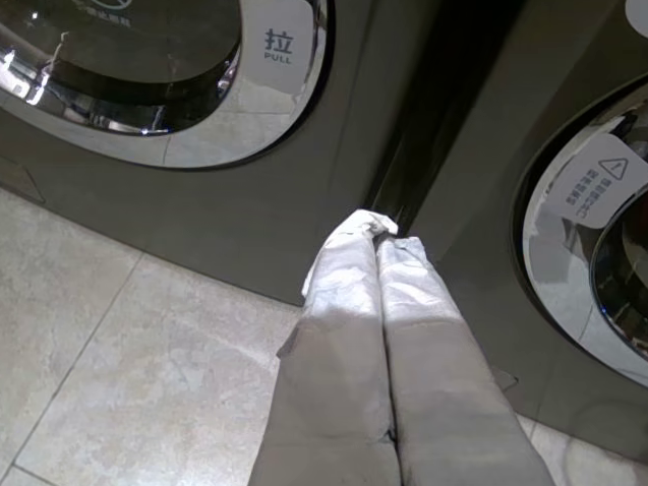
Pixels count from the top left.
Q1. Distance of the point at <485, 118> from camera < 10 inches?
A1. No.

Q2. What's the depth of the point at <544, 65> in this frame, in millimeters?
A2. Approx. 460 millimeters.

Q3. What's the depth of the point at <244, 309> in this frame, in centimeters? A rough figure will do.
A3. Approx. 110 centimeters.

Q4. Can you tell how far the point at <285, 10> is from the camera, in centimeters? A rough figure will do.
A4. Approx. 51 centimeters.

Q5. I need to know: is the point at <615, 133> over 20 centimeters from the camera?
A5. Yes.

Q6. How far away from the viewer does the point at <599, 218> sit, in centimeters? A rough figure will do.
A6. Approx. 55 centimeters.

